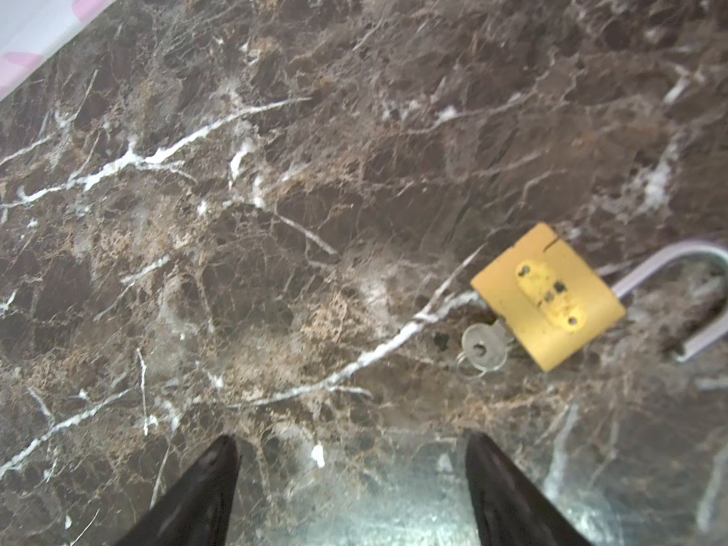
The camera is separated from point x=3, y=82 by 11.0 inches.
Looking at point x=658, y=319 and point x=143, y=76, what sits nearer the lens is point x=658, y=319.
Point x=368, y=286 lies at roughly 6.9 inches from the camera.
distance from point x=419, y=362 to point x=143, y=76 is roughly 10.7 inches
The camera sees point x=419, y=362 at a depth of 6.5 inches.
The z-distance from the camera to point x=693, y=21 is 5.6 inches.
